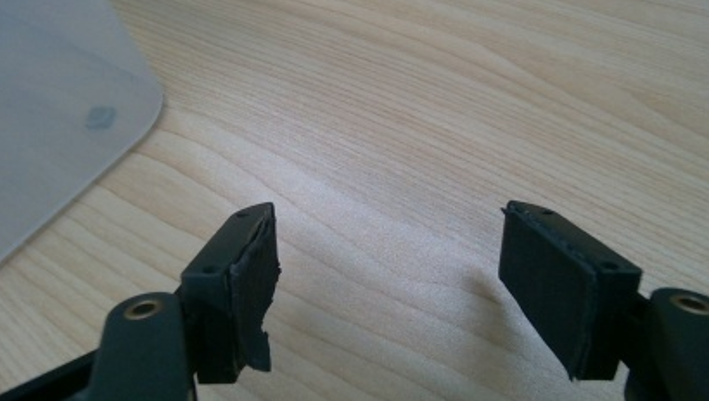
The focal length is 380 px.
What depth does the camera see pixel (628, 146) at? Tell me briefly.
0.13 m.
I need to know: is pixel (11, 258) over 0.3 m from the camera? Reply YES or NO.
NO
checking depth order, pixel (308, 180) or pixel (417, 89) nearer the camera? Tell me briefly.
Pixel (308, 180), I think.
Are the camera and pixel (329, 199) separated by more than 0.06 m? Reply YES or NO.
YES
